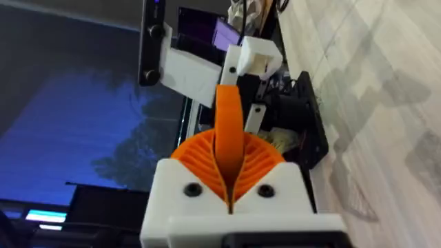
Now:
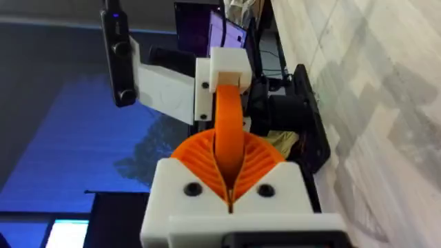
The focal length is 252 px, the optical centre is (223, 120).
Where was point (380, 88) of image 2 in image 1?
[380, 91]
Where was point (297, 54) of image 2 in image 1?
[301, 62]
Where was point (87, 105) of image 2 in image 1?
[78, 96]
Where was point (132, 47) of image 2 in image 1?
[165, 32]
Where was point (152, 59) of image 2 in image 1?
[180, 44]
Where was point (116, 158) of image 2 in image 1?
[101, 153]
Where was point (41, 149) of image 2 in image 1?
[24, 136]
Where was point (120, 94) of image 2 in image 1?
[146, 73]
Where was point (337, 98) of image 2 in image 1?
[339, 101]
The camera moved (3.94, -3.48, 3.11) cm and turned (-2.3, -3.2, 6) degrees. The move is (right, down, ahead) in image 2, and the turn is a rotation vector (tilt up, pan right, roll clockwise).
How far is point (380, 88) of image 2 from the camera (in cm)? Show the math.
Same point in image 1: (380, 91)
Lens distortion: small
Corrected for the turn = (380, 91) rotated by (2.3, 3.2, -6) degrees = (397, 62)
Shift in y = 62 - 88 = -26 px
Pixels from centre = 62 - 120 = -58 px
Depth = (focal length * move down - pixels from centre * move ahead) / shift = (252 * (-3.48) - (-58) * 3.11) / (-26) = (-876.96 - (-180.38)) / (-26) = -696.58 / (-26) = 26.8 cm
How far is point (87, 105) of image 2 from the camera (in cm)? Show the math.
Same point in image 1: (78, 96)
Lens distortion: small
Corrected for the turn = (78, 96) rotated by (2.3, 3.2, -6) degrees = (94, 101)
Shift in x = 94 - 87 = 7 px, too small to triangulate
Depth by eye: about 238.0 cm
